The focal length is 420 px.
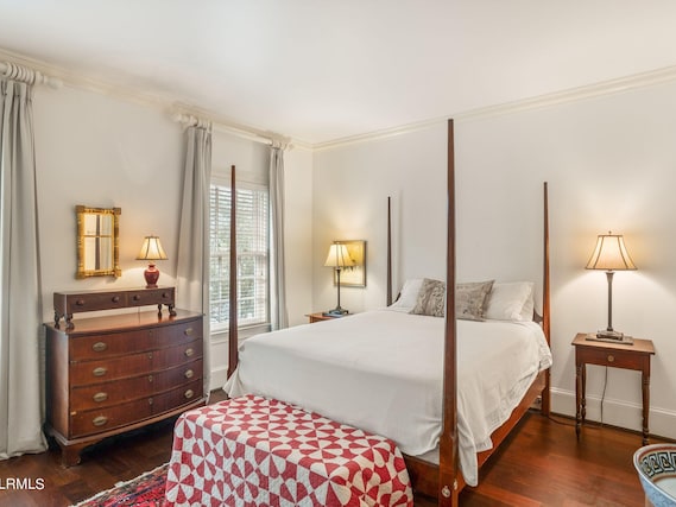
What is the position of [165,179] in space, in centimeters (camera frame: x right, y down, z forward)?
(-147, -63, 359)

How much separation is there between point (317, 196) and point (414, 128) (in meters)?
1.40

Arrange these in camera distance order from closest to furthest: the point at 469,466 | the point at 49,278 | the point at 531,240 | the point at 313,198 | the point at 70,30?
the point at 469,466
the point at 70,30
the point at 49,278
the point at 531,240
the point at 313,198

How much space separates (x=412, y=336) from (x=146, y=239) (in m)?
2.16

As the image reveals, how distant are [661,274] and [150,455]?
3695mm

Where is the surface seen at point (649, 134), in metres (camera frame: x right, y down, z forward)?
(2.24, -0.86, 3.10)

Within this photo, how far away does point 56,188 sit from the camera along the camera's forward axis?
9.58 feet

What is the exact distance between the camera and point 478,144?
153 inches

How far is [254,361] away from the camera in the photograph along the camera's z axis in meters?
2.56

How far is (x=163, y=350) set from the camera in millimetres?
2933

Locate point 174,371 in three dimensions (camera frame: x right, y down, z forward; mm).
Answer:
(-1168, 836, 2998)

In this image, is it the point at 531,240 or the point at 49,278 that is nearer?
the point at 49,278

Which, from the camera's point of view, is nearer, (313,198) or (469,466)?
(469,466)

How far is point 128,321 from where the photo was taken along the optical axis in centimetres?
291

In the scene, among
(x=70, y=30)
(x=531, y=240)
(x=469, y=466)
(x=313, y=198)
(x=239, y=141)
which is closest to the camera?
(x=469, y=466)

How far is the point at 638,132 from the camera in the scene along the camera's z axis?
3.14 meters

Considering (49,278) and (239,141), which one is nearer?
(49,278)

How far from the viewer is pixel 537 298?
11.6 feet

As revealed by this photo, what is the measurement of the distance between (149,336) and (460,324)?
2.19 m

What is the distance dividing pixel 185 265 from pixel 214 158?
3.51ft

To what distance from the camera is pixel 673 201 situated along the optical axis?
119 inches

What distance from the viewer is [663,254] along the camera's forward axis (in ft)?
9.99

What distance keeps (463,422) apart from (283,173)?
11.1 feet
